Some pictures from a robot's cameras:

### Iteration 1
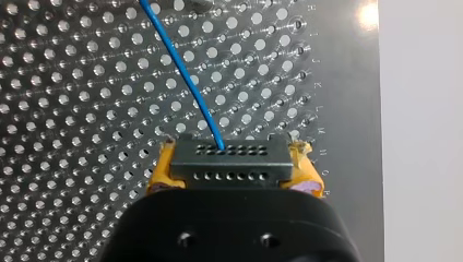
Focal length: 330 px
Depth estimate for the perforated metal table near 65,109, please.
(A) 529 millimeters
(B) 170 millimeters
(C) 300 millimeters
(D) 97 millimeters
C

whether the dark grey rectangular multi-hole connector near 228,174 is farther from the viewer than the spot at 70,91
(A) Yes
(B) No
B


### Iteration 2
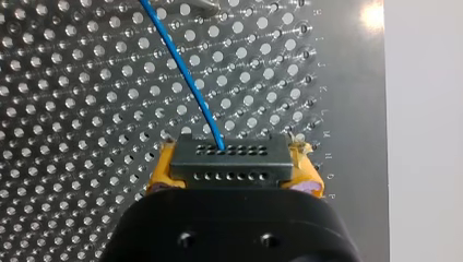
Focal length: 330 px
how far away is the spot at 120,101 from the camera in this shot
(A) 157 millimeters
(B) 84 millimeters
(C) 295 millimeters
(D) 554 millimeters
C

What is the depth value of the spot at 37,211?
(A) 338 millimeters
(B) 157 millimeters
A


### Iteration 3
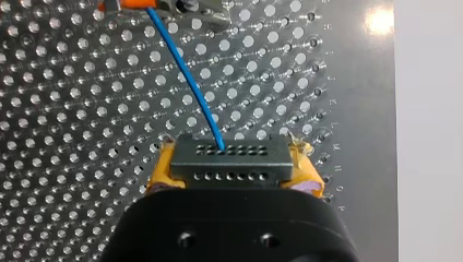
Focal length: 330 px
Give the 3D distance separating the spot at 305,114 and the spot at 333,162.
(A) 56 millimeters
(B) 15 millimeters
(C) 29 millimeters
A

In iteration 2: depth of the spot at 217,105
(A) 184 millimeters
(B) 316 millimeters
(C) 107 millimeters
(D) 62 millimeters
B

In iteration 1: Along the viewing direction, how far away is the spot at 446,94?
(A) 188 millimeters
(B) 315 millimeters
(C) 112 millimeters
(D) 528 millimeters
B

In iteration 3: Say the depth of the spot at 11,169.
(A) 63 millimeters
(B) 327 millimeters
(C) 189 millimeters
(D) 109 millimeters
B

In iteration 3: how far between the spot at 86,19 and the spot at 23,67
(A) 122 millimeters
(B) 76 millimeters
B

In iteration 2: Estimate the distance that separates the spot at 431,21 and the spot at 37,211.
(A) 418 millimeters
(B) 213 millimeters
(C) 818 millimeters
A

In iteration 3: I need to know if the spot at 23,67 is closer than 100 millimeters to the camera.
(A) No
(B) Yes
A

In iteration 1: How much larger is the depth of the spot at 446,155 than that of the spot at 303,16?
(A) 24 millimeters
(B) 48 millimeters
B

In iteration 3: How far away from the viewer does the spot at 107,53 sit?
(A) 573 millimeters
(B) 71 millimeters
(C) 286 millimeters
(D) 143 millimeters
C

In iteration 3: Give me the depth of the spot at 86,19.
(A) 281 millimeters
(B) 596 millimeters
A

